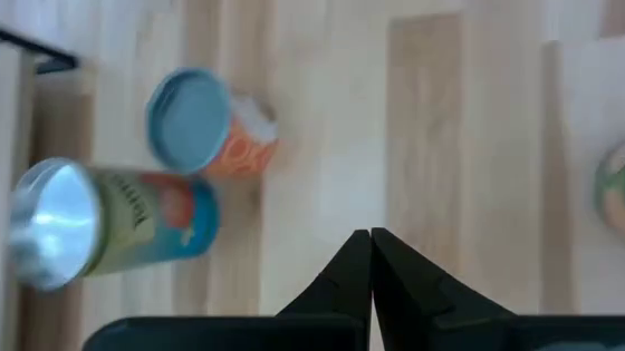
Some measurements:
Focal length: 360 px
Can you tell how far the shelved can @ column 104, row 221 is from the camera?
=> ~7.3 inches.
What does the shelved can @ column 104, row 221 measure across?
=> ~2.4 inches.
